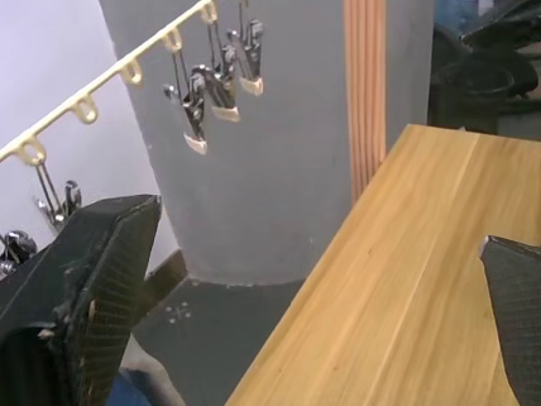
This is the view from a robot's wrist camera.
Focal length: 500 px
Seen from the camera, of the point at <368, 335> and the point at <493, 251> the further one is the point at <368, 335>.
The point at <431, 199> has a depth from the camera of 0.536 metres.
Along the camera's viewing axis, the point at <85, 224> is 0.079 metres out.
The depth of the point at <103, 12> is 0.997 metres.
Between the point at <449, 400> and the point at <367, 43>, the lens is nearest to the point at <449, 400>.
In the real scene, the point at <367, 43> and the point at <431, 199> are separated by 0.187 metres, point to point.
